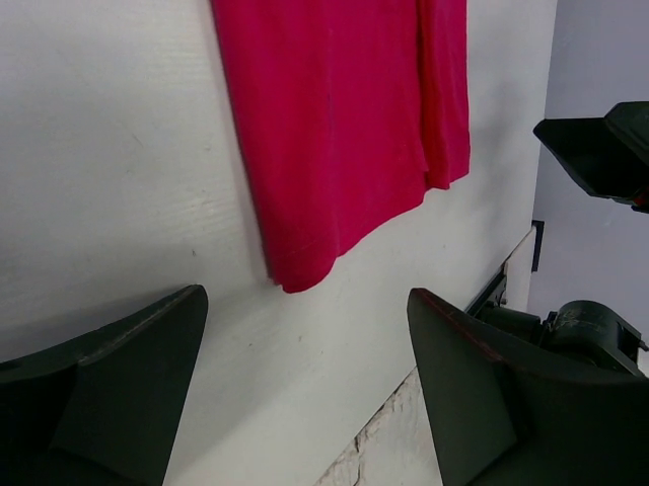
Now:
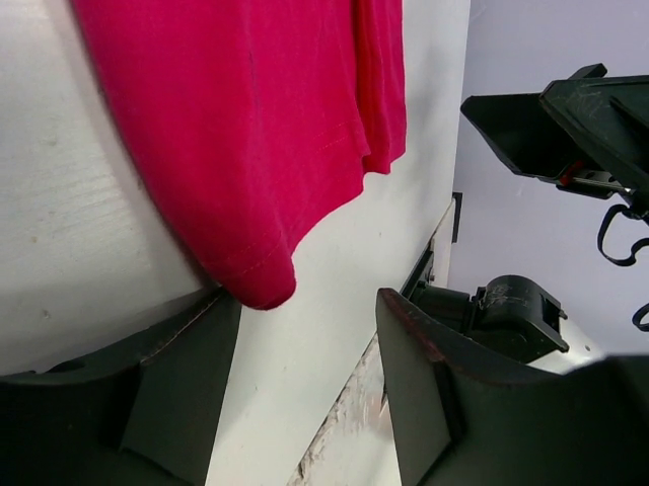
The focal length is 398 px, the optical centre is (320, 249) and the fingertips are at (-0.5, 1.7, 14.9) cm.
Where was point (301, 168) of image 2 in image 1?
[367, 179]
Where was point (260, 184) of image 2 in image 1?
[329, 189]
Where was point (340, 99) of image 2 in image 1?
[403, 126]
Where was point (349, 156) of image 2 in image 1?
[409, 171]
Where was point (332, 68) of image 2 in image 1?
[397, 101]
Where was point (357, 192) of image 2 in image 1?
[417, 203]
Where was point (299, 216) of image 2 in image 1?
[363, 216]
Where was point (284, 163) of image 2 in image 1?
[352, 174]
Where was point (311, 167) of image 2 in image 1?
[376, 179]
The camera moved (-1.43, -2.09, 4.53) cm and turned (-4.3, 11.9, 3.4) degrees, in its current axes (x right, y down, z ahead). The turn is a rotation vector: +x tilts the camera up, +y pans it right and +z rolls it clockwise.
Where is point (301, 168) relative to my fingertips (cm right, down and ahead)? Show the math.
Match in image 1: (367, 179)
Lens distortion: small
Without the rotation = (367, 179) rotated by (4.3, -11.9, -3.4) degrees = (279, 148)
Shift in x = 279 − 301 = -22 px
Pixels from centre = 279 − 320 = -41 px
Depth = (focal length × move right − pixels from centre × move ahead) ÷ shift = (398 × (-1.43) − (-41) × 4.53) ÷ (-22) = (-569.14 − (-185.73)) ÷ (-22) = -383.41 ÷ (-22) = 17.4 cm
Right of the camera = (x − centre x) × depth ÷ focal length = (301 − 320) × 17.4 ÷ 398 = -0.8 cm
Down from the camera = (y − centre y) × depth ÷ focal length = (168 − 249) × 17.4 ÷ 398 = -3.5 cm
Offset = (right, down, depth) − fingertips = (-0.8, -3.5, 17.4) − (-0.5, 1.7, 14.9) = (-0.3, -5.2, 2.5) cm
Between the fingers? no
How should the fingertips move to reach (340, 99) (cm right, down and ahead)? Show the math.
Match in image 1: (403, 126)
Lens distortion: small
Without the rotation = (403, 126) rotated by (4.3, -11.9, -3.4) degrees = (312, 93)
Shift in x = 312 − 340 = -28 px
Pixels from centre = 312 − 320 = -8 px
Depth = (focal length × move right − pixels from centre × move ahead) ÷ shift = (398 × (-1.43) − (-8) × 4.53) ÷ (-28) = (-569.14 − (-36.24)) ÷ (-28) = -532.9 ÷ (-28) = 19.0 cm
Right of the camera = (x − centre x) × depth ÷ focal length = (340 − 320) × 19.0 ÷ 398 = 1.0 cm
Down from the camera = (y − centre y) × depth ÷ focal length = (99 − 249) × 19.0 ÷ 398 = -7.2 cm
Offset = (right, down, depth) − fingertips = (1.0, -7.2, 19.0) − (-0.5, 1.7, 14.9) = (1.5, -8.9, 4.1) cm
Between the fingers? no
